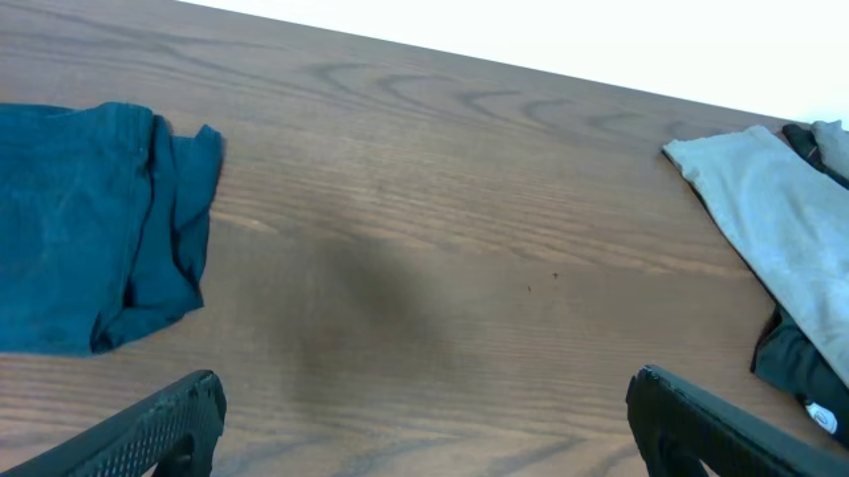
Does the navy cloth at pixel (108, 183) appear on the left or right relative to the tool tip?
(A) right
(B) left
(B)
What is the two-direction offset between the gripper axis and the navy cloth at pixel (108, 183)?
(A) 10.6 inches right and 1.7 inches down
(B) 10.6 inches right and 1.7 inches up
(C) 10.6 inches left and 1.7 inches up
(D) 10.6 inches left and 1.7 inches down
(D)
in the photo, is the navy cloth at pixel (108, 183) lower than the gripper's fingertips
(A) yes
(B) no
(B)
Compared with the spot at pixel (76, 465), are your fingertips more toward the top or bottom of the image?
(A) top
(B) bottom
(A)
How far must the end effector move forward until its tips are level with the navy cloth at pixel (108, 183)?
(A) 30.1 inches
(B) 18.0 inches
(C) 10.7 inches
(C)
